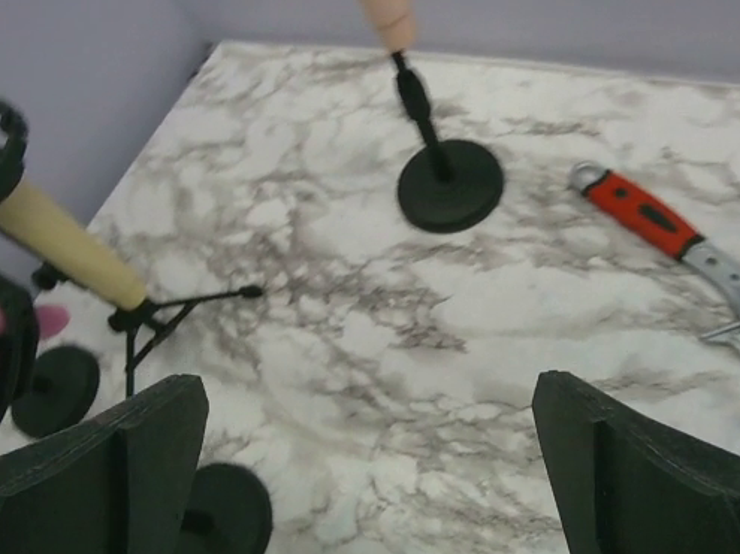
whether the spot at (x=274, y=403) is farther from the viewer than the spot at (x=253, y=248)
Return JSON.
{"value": false}
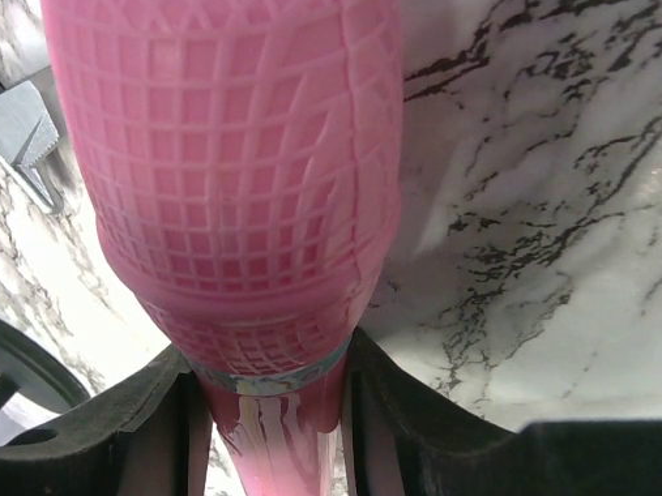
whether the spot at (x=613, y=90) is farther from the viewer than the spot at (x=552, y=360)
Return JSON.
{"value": false}
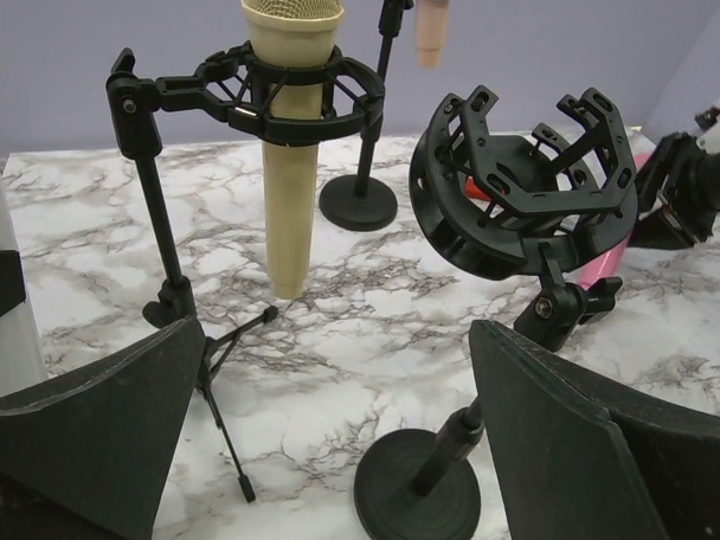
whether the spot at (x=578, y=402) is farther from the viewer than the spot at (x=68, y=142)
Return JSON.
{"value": false}
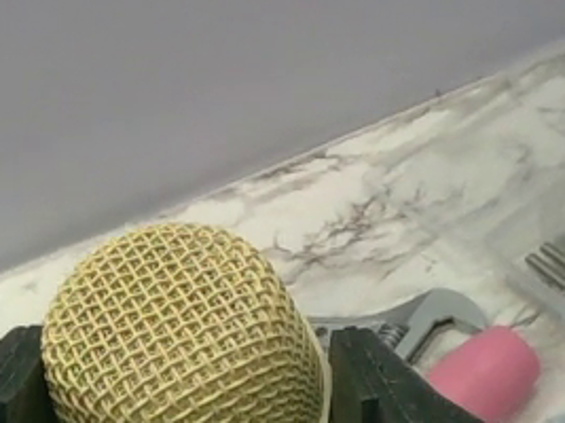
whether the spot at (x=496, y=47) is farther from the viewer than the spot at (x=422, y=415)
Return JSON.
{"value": true}
